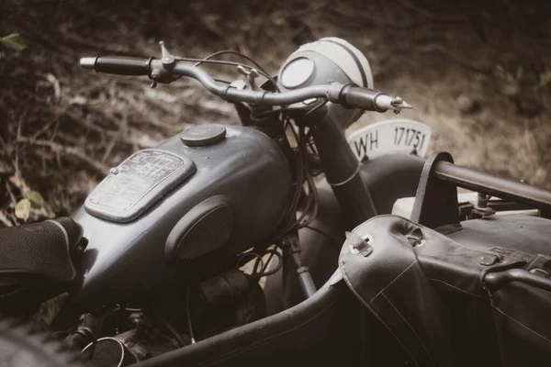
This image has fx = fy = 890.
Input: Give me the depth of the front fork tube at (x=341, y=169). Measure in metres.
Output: 2.19 metres
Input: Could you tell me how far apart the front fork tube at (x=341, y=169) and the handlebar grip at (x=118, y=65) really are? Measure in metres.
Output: 0.62 metres
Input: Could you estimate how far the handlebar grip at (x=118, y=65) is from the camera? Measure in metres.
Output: 2.24 metres
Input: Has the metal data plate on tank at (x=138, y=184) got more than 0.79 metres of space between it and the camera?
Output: yes
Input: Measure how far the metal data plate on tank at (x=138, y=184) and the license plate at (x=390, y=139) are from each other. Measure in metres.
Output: 0.89 metres
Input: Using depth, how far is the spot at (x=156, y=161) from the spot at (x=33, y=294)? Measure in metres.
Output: 0.42 metres
